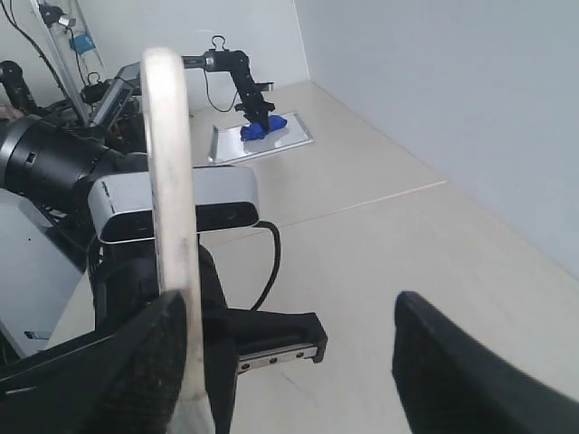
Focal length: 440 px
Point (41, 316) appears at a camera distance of 131.8 cm.
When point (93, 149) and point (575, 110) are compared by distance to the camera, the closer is point (93, 149).
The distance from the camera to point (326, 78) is 168.9 cm.
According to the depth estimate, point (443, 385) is 8.7 cm from the camera.
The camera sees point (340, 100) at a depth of 153.9 cm.
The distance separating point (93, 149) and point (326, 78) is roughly 144.8 cm.
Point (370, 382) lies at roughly 46.9 cm from the camera.
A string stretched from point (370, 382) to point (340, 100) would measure 119.9 cm.
